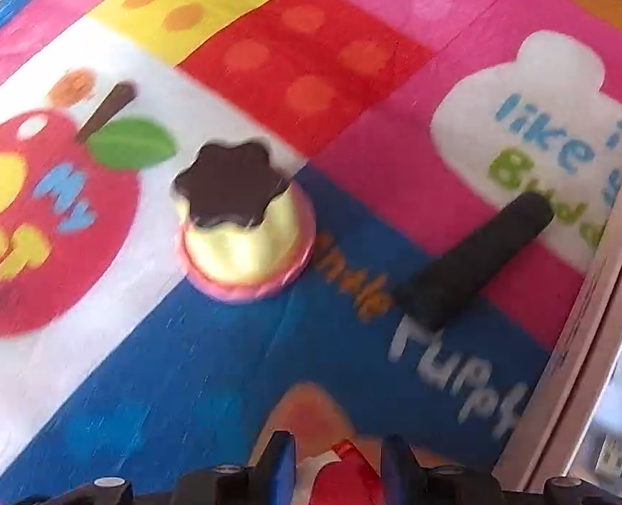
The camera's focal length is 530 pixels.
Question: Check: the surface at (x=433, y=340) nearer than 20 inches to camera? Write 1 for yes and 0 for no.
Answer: 1

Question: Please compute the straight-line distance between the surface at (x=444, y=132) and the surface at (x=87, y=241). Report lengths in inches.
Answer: 6.7 inches.

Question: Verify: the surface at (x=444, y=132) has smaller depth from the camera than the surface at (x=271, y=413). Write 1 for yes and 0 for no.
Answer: 0

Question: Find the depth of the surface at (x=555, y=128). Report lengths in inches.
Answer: 9.4 inches.

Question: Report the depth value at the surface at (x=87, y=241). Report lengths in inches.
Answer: 8.9 inches.

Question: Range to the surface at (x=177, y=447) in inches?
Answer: 7.3 inches.

